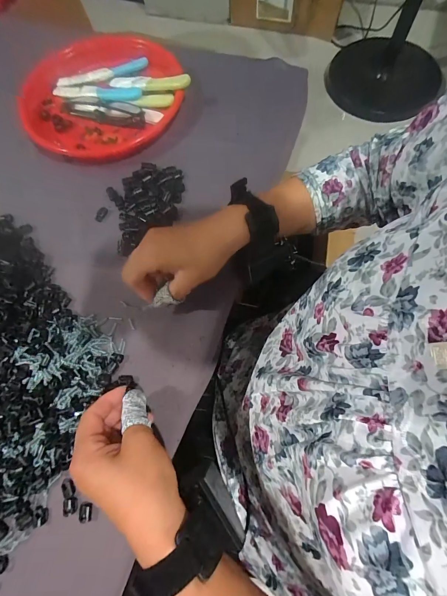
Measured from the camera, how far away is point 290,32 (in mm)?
1350

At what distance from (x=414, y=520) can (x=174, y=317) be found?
27.4cm

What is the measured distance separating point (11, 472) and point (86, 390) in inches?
4.12

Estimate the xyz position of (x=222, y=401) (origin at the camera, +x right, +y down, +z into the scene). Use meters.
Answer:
(-0.001, 0.147, 0.408)

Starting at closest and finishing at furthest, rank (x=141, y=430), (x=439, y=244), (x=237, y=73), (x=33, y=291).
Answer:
(x=439, y=244), (x=141, y=430), (x=33, y=291), (x=237, y=73)

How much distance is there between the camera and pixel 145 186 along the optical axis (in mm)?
416

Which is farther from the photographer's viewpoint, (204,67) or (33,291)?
(204,67)

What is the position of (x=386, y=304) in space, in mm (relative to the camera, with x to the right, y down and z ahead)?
(110, 4, 194)

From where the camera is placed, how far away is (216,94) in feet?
1.567

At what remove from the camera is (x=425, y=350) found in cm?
17.5

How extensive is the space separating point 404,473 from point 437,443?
22 mm

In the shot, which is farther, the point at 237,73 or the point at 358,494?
the point at 237,73

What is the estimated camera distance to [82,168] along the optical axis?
44.1 centimetres

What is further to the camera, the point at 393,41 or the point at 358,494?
the point at 393,41

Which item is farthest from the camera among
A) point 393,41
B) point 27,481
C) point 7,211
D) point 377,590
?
point 393,41

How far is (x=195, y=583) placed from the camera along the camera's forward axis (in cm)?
19.4

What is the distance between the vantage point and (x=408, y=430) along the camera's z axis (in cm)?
15.6

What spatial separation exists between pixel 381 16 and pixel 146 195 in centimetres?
168.8

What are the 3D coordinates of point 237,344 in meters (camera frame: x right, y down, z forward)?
(0.021, 0.071, 0.444)

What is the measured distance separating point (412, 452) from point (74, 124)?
1.939ft

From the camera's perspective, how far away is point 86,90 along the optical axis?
479 millimetres

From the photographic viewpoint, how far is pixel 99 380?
0.324 meters

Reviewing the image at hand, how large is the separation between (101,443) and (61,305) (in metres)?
0.195
